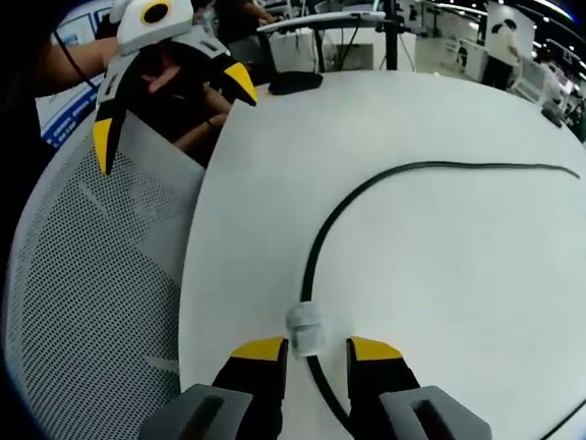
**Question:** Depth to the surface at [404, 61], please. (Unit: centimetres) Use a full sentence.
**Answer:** From the lens, the surface at [404, 61] is about 124.9 cm away.

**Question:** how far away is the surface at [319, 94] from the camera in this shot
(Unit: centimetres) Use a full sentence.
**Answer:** The camera is separated from the surface at [319, 94] by 32.1 cm.

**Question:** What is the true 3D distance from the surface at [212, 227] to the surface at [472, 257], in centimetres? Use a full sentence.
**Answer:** Going straight from the surface at [212, 227] to the surface at [472, 257] covers 22.8 cm.

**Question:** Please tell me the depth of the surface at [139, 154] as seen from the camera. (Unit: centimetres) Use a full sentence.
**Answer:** The camera sees the surface at [139, 154] at a depth of 18.8 cm.

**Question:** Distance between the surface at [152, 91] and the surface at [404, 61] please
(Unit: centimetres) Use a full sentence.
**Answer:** The 3D distance between the surface at [152, 91] and the surface at [404, 61] comes to 191.4 cm.

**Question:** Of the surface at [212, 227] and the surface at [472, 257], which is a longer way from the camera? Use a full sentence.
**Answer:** Of the surface at [212, 227] and the surface at [472, 257], the one sitting further away is the surface at [212, 227].

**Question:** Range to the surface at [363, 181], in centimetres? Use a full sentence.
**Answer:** The range from the camera to the surface at [363, 181] is 18.8 cm.

